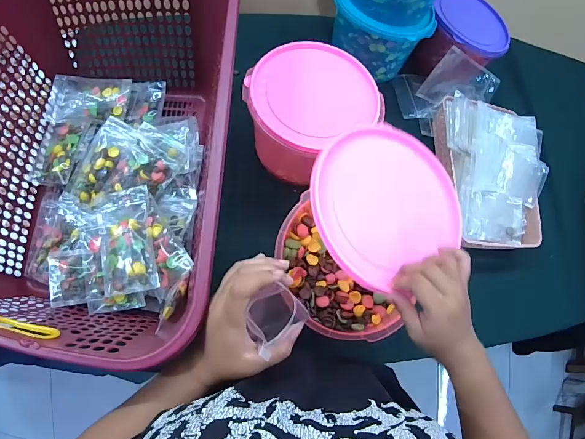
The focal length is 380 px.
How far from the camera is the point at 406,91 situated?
816mm

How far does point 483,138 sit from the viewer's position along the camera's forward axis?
2.260 ft

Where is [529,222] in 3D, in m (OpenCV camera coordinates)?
(0.537, 0.009, 0.730)

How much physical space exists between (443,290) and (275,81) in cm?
40.4

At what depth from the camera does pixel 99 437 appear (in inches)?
13.11

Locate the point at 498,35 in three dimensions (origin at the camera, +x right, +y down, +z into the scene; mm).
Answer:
(490, -414, 702)

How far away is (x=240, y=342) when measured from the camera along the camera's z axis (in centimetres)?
32.5

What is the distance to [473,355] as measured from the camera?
0.363 meters

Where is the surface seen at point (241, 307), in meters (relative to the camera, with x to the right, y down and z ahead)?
(-0.043, 0.076, 0.317)

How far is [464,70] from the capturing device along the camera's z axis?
0.731 meters

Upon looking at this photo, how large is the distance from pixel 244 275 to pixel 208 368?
10.8cm

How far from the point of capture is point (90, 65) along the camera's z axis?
64.2 cm

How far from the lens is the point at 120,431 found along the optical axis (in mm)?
340

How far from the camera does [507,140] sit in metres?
0.701
